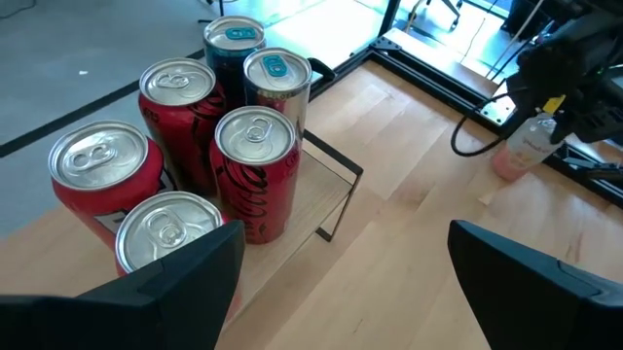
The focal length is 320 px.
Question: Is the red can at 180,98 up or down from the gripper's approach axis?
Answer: up

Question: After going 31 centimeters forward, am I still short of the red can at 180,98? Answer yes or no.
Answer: no

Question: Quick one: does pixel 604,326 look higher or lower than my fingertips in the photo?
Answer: lower

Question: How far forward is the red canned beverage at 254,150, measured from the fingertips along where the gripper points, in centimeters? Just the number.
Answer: 10.8

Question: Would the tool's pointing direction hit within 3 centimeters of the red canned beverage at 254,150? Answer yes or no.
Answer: no

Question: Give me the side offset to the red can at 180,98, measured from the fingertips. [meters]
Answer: left 0.107

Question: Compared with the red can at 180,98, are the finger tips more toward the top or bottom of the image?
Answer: bottom

